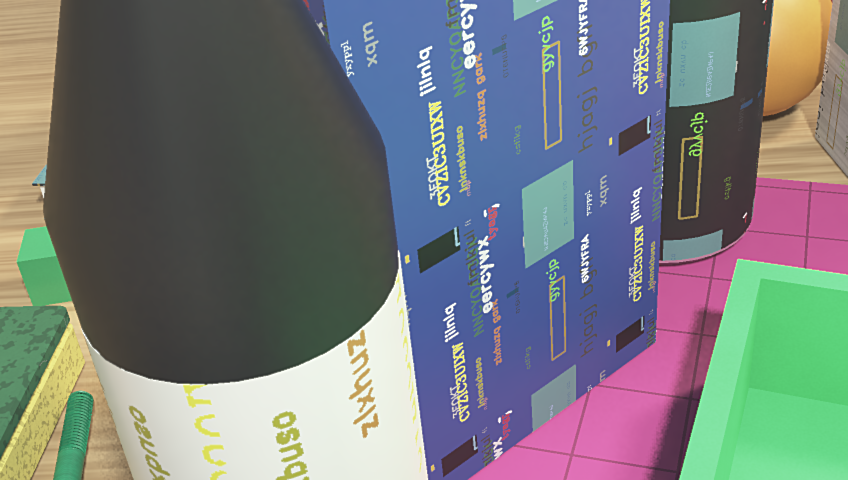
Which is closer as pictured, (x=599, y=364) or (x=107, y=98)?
(x=107, y=98)

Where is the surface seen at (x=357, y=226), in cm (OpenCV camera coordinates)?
(-1.1, -0.2, 18.4)

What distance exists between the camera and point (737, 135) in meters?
0.360

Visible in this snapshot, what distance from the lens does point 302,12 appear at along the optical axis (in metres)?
0.179

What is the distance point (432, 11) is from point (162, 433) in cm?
10.2

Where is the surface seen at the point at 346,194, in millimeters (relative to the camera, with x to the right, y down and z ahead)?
(-13, -7, 181)

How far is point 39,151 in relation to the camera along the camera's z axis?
0.493 metres

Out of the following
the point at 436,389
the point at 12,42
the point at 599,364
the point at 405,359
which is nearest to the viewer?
the point at 405,359

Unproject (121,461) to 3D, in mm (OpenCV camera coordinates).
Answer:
(-90, 66, 334)

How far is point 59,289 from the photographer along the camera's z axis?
15.67 inches

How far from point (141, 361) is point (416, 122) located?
87mm

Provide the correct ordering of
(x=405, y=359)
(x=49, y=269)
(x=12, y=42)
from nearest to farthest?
(x=405, y=359) < (x=49, y=269) < (x=12, y=42)

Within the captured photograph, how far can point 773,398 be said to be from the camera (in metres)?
0.327

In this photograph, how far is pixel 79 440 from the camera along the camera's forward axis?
0.331 m

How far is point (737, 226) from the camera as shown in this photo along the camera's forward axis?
383mm

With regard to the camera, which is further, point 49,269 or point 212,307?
point 49,269

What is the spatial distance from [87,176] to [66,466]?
0.173 metres

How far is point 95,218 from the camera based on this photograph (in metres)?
0.174

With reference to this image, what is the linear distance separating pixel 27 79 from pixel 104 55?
1.376ft

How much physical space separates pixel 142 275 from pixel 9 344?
0.630ft

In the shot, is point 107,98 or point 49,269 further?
point 49,269

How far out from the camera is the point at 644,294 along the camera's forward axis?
0.338m

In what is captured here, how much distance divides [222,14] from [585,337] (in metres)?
0.189
